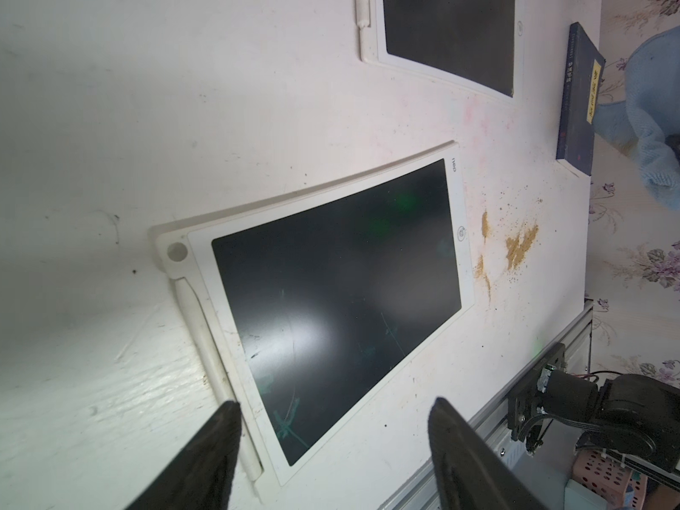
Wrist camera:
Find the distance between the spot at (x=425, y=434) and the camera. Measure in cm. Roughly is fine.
28

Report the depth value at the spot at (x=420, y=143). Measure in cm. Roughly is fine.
24

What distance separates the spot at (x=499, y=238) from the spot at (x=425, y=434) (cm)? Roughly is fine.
22

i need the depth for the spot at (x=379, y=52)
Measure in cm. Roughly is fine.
20

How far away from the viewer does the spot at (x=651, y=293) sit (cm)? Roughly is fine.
57

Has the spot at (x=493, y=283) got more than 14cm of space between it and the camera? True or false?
true

